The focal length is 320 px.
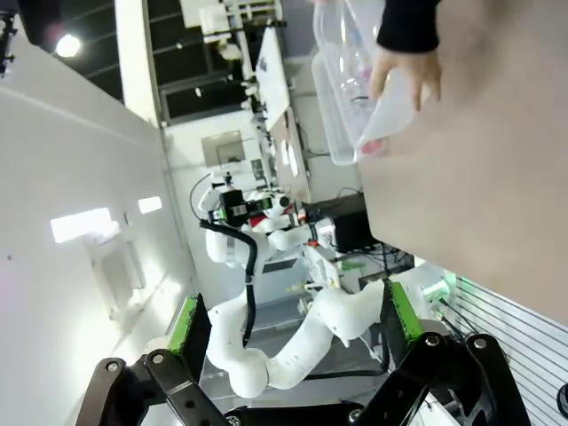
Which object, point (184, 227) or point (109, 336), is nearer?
point (109, 336)

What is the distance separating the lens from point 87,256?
2514 millimetres

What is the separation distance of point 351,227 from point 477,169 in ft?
5.20

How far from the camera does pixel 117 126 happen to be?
3.52 metres

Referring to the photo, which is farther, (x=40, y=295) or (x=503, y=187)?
(x=40, y=295)

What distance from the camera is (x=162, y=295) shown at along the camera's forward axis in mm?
3915

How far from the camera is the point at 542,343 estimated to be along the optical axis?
0.51 metres

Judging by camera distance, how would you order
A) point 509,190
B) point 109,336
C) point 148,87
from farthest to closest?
point 148,87 > point 109,336 > point 509,190

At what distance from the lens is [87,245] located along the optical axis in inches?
100.71

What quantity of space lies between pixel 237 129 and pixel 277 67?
320.9cm

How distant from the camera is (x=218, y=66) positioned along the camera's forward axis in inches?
188.85

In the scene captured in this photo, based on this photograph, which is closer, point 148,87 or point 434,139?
point 434,139

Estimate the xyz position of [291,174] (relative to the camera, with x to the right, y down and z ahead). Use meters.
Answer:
(0.053, -0.340, 2.397)

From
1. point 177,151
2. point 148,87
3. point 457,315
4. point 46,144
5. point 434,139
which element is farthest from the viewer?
point 177,151

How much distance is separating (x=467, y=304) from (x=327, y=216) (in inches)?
52.92

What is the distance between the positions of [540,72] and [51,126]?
313.6 cm

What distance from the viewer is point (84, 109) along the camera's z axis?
280.4 centimetres

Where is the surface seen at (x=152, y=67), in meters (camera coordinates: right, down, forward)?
(-2.143, -2.464, 4.527)

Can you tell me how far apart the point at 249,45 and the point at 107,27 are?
8.003ft

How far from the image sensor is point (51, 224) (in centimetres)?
209.5

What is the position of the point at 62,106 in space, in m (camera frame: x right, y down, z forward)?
(-2.107, -1.082, 2.415)

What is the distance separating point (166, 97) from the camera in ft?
15.72

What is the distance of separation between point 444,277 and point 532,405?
477 mm
